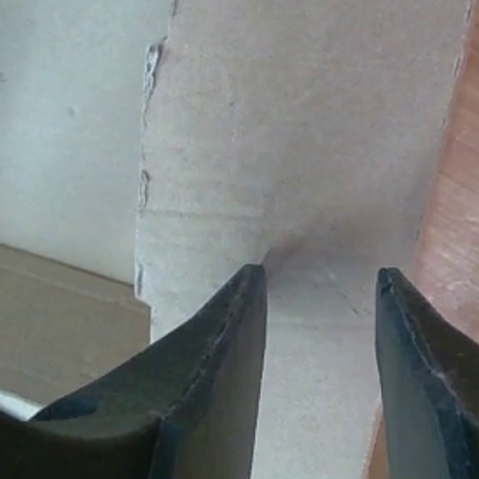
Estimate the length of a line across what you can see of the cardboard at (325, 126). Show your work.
Physical size ≈ 6.0 cm
Opposite edges: (146, 103), (439, 141)
Size in pixels = √((439 − 146)² + (141 − 103)²) = 295 px
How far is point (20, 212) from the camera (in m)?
0.27
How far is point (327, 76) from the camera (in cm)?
13.6
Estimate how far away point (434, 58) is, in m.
0.14
